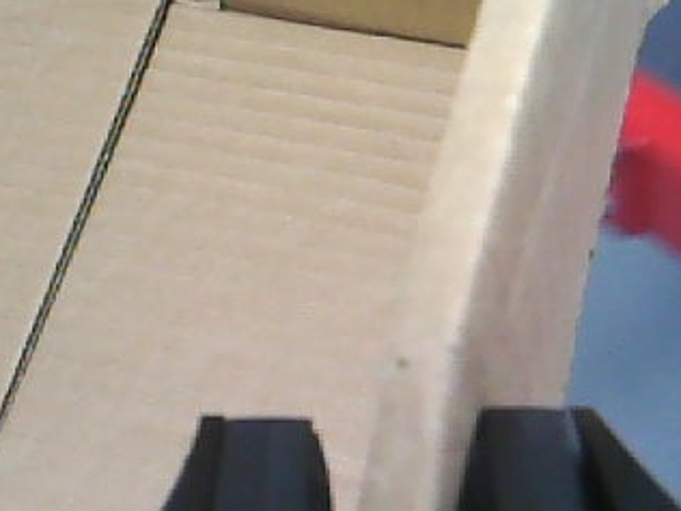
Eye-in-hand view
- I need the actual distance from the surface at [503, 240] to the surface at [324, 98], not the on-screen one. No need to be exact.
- The vector from the surface at [503, 240] to the surface at [324, 98] has a length of 22 centimetres.
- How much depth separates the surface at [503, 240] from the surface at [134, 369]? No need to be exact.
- The additional distance from the camera to the surface at [134, 369], beyond the surface at [503, 240], is 20 centimetres.
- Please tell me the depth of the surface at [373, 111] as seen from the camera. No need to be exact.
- The picture puts the surface at [373, 111] at a depth of 32 centimetres.
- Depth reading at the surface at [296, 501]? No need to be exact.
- Looking through the camera, the surface at [296, 501] is about 9 centimetres away.
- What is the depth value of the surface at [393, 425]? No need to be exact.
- The depth at the surface at [393, 425] is 9 centimetres.
